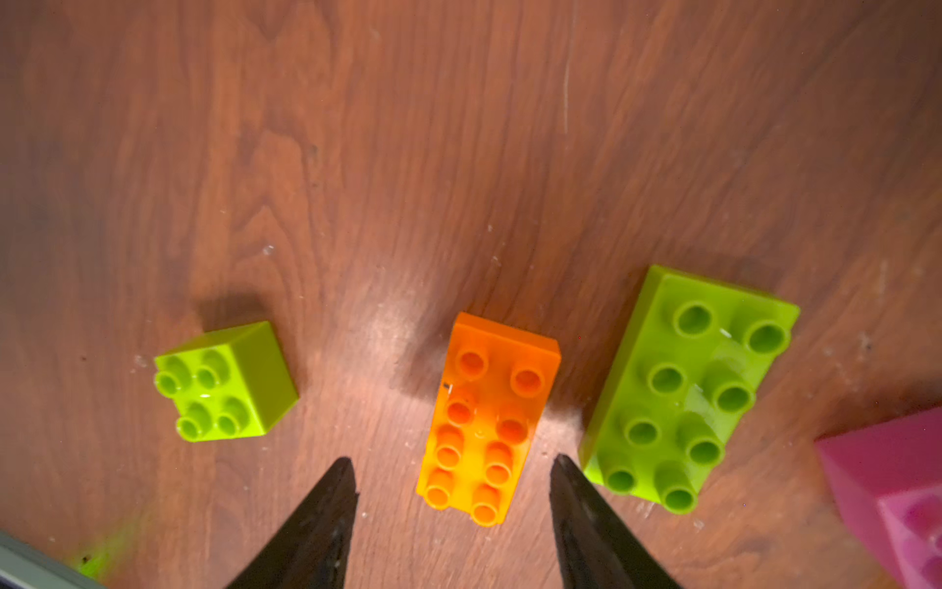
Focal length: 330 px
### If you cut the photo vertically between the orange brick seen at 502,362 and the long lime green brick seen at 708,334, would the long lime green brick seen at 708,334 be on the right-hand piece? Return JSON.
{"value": "yes"}

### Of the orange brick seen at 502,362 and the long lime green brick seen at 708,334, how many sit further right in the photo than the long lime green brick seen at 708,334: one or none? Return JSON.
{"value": "none"}

